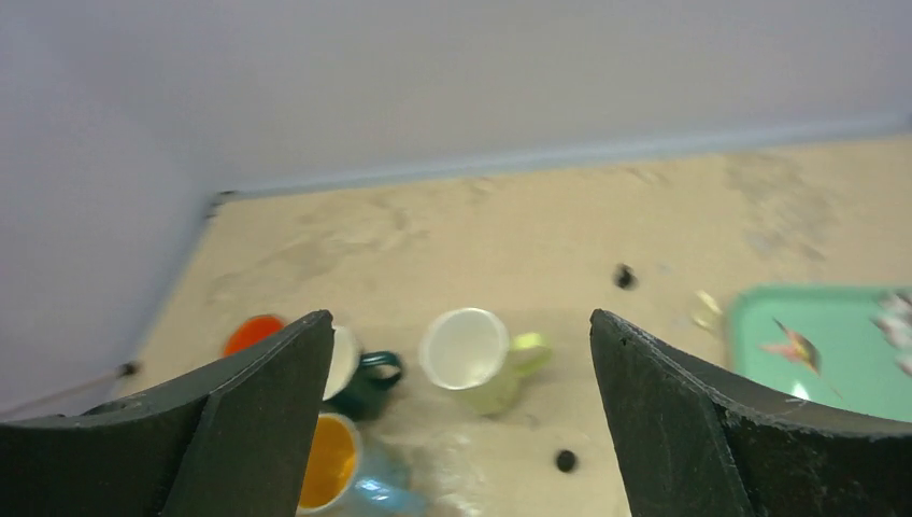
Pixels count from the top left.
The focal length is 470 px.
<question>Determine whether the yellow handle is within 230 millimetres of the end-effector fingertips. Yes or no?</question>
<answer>no</answer>
